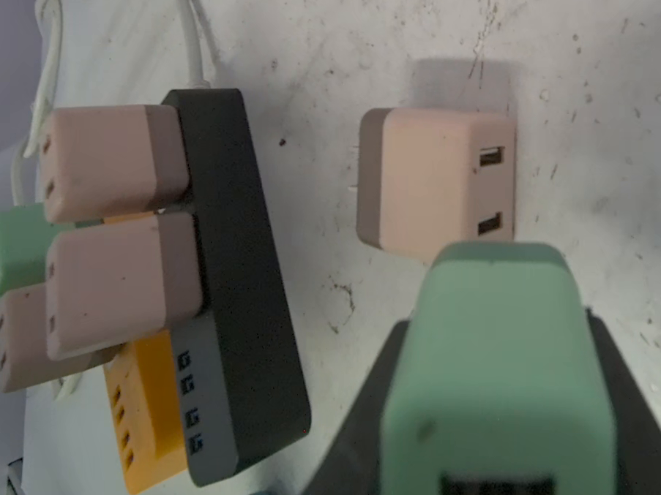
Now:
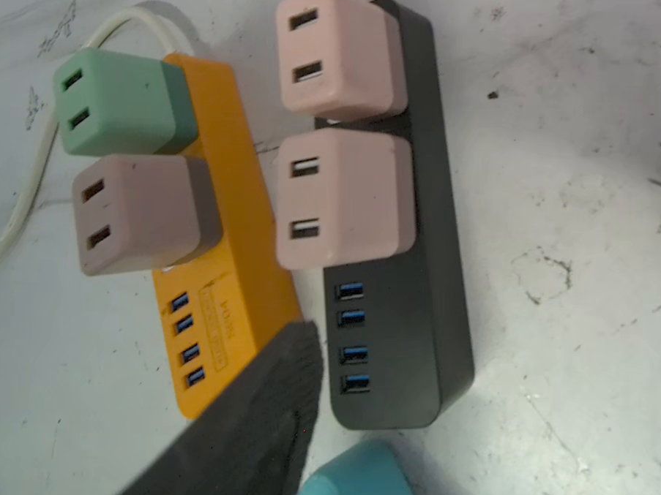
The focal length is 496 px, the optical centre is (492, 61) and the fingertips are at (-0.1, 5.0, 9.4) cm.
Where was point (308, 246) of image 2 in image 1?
[53, 338]
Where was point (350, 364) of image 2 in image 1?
[193, 426]
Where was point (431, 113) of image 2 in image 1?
[231, 177]
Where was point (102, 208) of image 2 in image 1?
[3, 336]
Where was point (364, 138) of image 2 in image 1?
[108, 228]
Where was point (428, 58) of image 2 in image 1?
[236, 126]
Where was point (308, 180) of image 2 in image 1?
[52, 281]
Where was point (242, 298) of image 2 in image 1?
[141, 382]
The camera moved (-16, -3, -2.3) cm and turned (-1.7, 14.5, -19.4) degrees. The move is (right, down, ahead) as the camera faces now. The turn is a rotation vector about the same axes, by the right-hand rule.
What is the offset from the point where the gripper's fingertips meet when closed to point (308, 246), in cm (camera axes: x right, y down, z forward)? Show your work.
Match in image 1: (53, 338)
Lens distortion: small
Without the rotation = (53, 338) rotated by (1.7, -14.5, 19.4) degrees = (-336, 174)
Disparity in x = -336 - 308 = -644 px
Pixels from centre = -336 - 492 = -828 px
Depth = (focal length * move right - pixels from centre * move ahead) / disparity = (496 * (-16) - (-828) * (-2.3)) / (-644) = (-7936 - 1904.4) / (-644) = -9840.4 / (-644) = 15.3 cm
Right of the camera ~ -5.7 cm
Down from the camera ~ 5.4 cm
From the fingertips = (right, down, depth) - fingertips = (-5.7, 5.4, 15.3) - (-0.1, 5.0, 9.4) = (-5.6, 0.4, 5.9) cm
Is that point where the fingertips would close? no
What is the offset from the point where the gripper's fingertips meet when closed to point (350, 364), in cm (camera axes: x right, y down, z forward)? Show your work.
Match in image 1: (193, 426)
Lens distortion: small
Without the rotation = (193, 426) rotated by (1.7, -14.5, 19.4) degrees = (-144, 324)
Disparity in x = -144 - 350 = -494 px
Pixels from centre = -144 - 492 = -636 px
Depth = (focal length * move right - pixels from centre * move ahead) / disparity = (496 * (-16) - (-636) * (-2.3)) / (-494) = (-7936 - 1462.8) / (-494) = -9398.8 / (-494) = 19.0 cm
Right of the camera ~ -5.5 cm
Down from the camera ~ 10.9 cm
From the fingertips = (right, down, depth) - fingertips = (-5.5, 10.9, 19.0) - (-0.1, 5.0, 9.4) = (-5.4, 5.9, 9.6) cm
Is that point where the fingertips would close? no
